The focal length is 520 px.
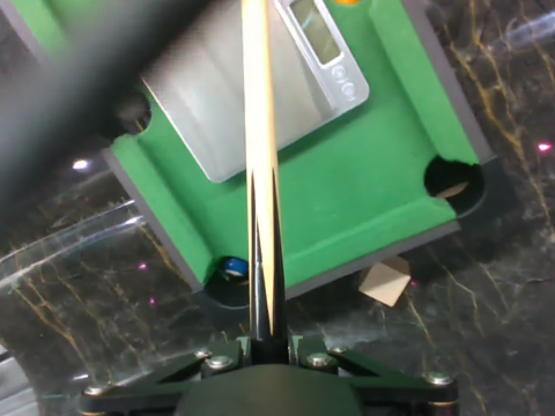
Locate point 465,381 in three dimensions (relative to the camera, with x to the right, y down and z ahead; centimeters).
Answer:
(16.5, 15.3, 46.2)

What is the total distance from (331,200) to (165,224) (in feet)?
0.393

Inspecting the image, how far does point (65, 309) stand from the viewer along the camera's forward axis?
0.505 metres

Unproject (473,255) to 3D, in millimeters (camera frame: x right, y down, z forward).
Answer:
(157, 38, 420)

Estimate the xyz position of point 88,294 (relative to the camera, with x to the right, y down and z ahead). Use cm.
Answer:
(-17.8, 8.1, 49.4)

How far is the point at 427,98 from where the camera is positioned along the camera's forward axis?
12.50 inches

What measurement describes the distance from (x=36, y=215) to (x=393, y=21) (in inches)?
13.77

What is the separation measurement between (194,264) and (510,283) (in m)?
0.252

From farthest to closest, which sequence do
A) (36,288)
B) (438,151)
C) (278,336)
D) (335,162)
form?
(36,288) > (335,162) > (438,151) > (278,336)

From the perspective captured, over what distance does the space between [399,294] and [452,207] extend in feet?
0.329

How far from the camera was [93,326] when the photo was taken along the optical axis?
0.507 m

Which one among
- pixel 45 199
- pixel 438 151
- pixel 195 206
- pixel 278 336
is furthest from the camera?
pixel 45 199

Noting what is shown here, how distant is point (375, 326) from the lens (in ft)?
1.493

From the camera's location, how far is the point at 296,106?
0.334 m

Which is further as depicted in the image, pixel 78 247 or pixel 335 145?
pixel 78 247

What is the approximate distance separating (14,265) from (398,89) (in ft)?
1.264

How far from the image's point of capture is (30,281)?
499mm

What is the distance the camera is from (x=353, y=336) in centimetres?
46.2

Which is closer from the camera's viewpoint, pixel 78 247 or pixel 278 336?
pixel 278 336

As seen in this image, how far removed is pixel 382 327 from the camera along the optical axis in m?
0.454

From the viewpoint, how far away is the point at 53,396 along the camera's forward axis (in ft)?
1.797

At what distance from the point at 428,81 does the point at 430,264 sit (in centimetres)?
17.1

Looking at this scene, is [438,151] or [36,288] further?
[36,288]
